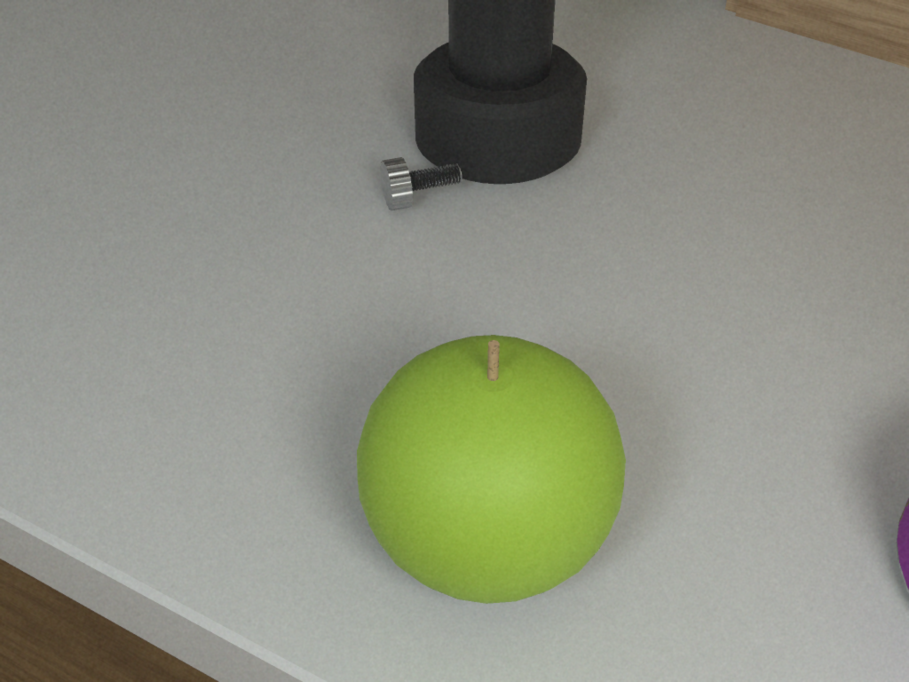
Can you tell if point (729, 484) is closer to the camera than point (241, 162)? Yes or no? Answer: Yes
How long would a straight line from the bolt at (407, 181) to point (381, 560) be in millimetres? No need to be exact. Say it as you would aloud. Answer: One hundred sixty-one millimetres
Quick one: depth of the bolt at (407, 181) in millimetres? No need to be exact. Say it as you would aloud. Answer: Three hundred seventy-five millimetres
